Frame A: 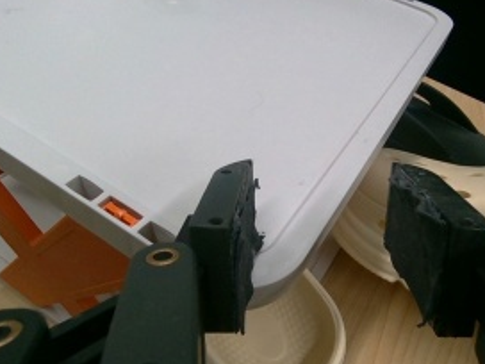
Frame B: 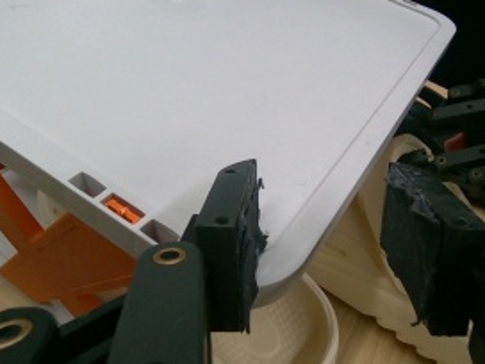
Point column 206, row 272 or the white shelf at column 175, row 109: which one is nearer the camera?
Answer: Point column 206, row 272 is in front.
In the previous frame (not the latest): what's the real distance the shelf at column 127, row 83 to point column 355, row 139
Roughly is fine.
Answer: Close to 9 centimetres.
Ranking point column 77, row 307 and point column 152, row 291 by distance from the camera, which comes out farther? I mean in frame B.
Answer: The more distant is point column 77, row 307.
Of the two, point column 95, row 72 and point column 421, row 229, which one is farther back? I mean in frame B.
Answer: Point column 95, row 72, it's more distant.
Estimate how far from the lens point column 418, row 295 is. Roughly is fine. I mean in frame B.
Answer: 8 centimetres or so.
